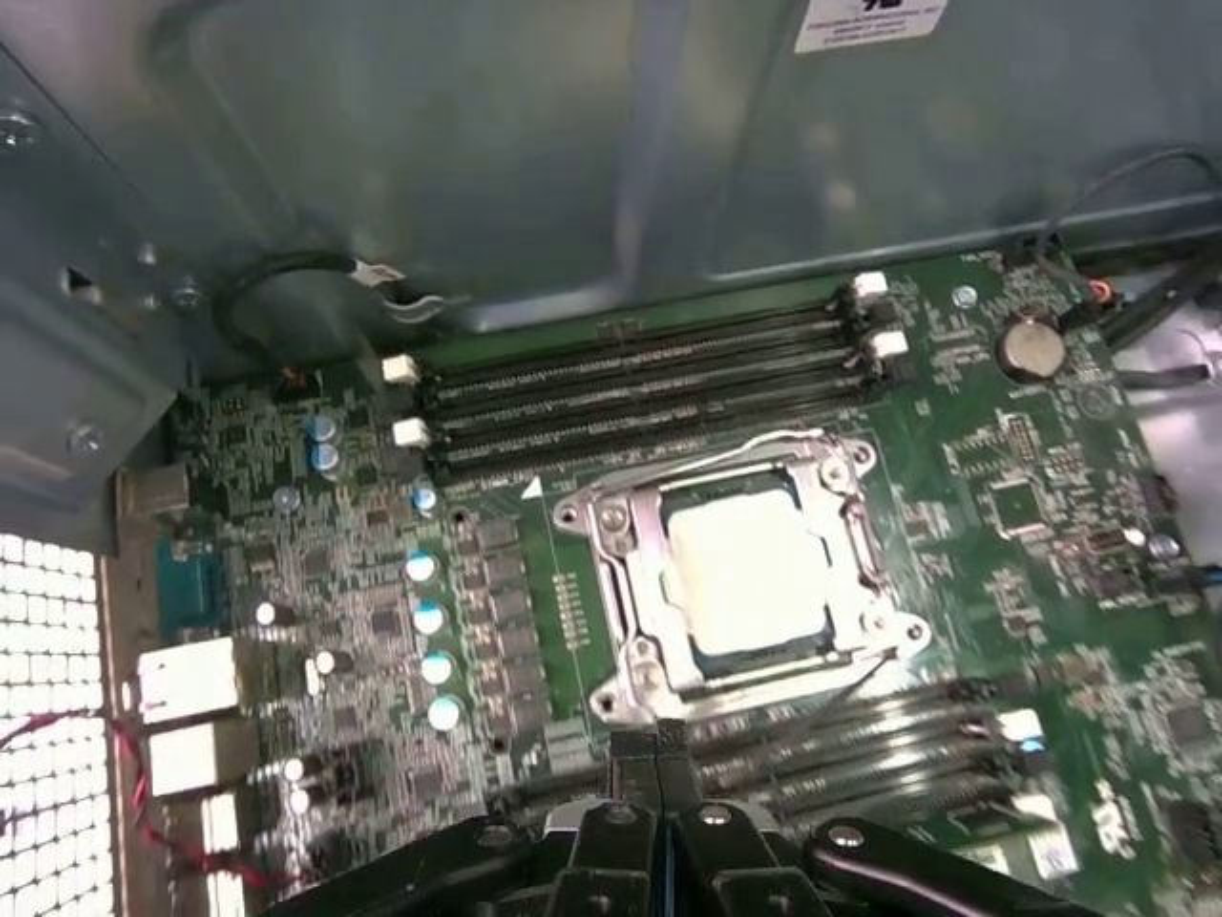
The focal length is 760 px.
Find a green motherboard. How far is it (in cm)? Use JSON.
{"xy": [388, 501], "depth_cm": 22.8}
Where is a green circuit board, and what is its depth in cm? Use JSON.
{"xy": [999, 478], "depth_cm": 24.0}
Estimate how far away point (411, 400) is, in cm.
21.9
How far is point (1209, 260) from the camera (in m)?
0.269
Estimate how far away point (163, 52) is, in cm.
12.5
